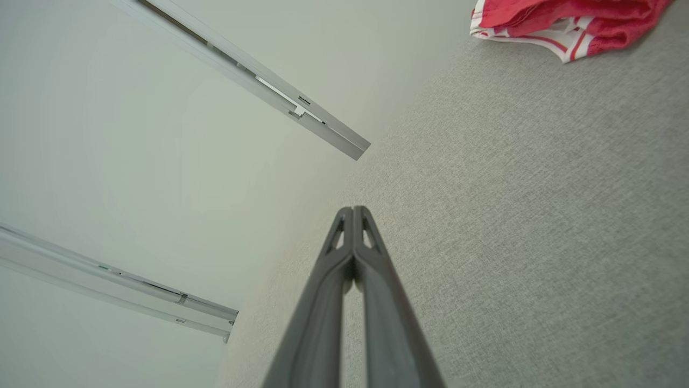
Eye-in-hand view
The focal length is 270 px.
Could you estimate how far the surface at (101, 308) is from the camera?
about 108.8 cm
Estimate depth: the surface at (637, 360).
about 11.1 cm
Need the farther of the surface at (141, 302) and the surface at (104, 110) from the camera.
the surface at (141, 302)
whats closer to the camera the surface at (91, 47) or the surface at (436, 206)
the surface at (436, 206)
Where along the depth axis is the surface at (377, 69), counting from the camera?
about 69.4 cm
